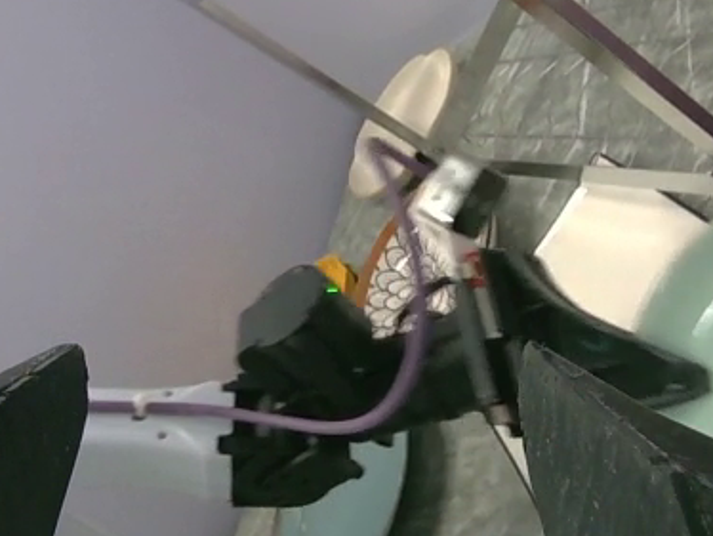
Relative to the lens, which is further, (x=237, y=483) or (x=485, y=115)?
(x=485, y=115)

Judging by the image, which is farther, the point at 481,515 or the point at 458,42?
the point at 458,42

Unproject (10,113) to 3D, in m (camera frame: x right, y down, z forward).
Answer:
(-0.440, -0.196, 0.930)

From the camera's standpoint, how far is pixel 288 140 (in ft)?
3.741

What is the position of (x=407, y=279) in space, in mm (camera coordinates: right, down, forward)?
(52, 12, 792)

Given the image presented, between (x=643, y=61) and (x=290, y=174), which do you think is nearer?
(x=643, y=61)

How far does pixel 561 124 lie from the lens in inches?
28.13

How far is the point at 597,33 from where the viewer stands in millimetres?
361

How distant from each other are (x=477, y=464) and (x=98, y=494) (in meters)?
0.524

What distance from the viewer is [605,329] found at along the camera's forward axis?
38.1cm

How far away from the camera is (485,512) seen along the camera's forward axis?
57.7 centimetres

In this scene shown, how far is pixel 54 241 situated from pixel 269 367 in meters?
0.617

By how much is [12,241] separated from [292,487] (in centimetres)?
61.1

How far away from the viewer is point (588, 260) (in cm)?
57.9

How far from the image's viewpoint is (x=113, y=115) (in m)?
1.001

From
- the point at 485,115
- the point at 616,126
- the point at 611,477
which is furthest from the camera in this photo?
the point at 485,115

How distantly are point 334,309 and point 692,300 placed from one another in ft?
0.583

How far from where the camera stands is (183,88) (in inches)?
41.97

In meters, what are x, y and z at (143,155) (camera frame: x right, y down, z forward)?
(-0.291, -0.154, 1.013)

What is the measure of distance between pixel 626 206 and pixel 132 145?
2.236 feet

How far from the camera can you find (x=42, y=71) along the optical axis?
96.4 centimetres

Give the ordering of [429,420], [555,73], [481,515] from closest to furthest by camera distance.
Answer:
[429,420], [481,515], [555,73]

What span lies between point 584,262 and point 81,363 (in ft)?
1.615
